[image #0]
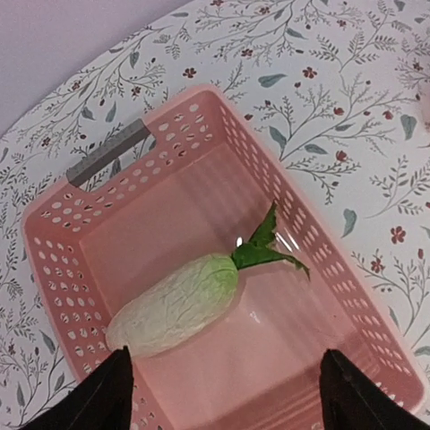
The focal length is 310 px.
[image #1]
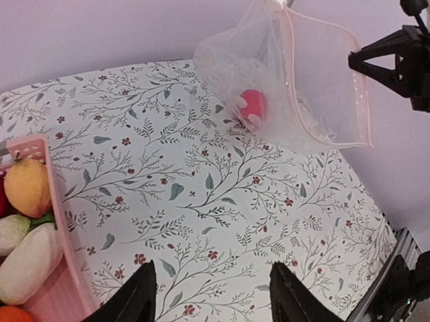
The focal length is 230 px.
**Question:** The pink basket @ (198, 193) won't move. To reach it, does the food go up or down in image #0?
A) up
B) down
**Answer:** A) up

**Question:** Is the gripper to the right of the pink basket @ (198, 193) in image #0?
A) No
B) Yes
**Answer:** B) Yes

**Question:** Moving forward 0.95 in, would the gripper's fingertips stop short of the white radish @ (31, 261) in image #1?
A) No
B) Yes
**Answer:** B) Yes

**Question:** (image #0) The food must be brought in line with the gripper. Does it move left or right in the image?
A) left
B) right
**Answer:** B) right

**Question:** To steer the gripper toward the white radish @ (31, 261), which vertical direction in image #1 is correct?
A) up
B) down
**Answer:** B) down

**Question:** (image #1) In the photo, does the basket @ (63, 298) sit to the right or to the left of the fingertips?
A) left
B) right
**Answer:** A) left

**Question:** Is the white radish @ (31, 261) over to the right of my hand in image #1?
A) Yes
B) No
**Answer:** B) No

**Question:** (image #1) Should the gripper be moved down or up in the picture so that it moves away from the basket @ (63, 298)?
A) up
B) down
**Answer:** A) up

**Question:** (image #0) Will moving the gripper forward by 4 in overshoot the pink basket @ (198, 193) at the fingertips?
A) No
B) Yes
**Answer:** A) No

